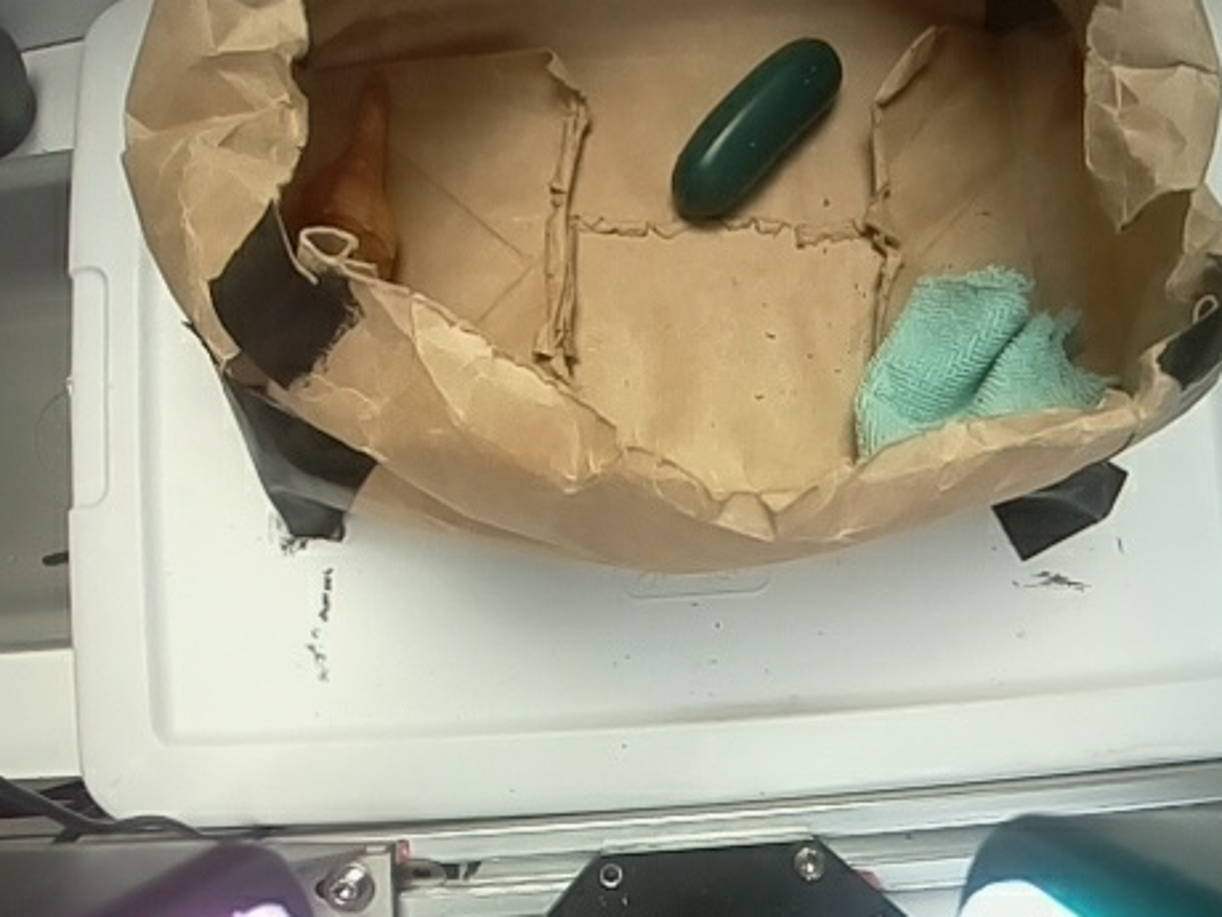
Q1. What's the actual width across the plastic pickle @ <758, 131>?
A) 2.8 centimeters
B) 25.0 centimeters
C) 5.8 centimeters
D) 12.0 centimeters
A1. A

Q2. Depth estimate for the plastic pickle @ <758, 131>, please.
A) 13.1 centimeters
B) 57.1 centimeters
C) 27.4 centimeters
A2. C

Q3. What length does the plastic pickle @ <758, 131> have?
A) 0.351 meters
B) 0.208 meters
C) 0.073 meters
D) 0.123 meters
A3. C

